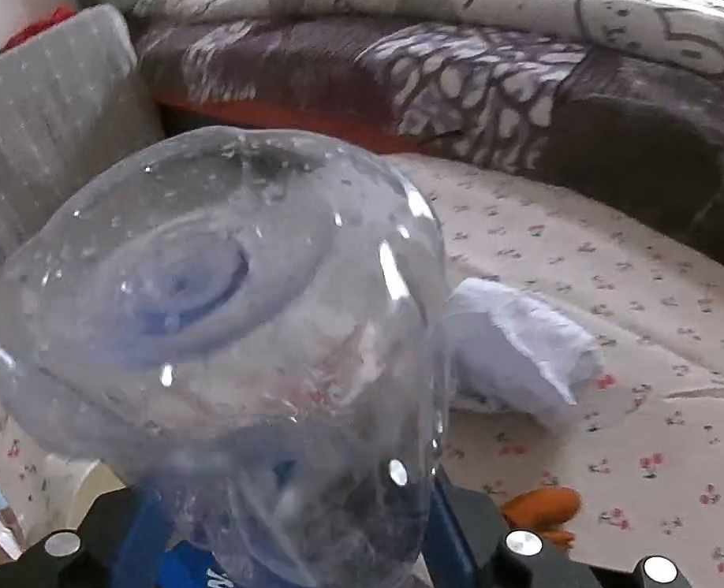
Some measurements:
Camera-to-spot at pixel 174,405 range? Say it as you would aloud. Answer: seventy-five millimetres
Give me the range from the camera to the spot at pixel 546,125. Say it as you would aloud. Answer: four hundred sixty millimetres
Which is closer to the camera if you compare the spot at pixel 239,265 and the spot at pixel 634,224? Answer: the spot at pixel 239,265
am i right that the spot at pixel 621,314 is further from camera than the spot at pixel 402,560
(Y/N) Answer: Y
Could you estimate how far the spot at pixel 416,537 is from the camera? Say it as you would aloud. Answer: ninety-three millimetres
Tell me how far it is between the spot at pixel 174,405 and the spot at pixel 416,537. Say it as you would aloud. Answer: fifty-seven millimetres
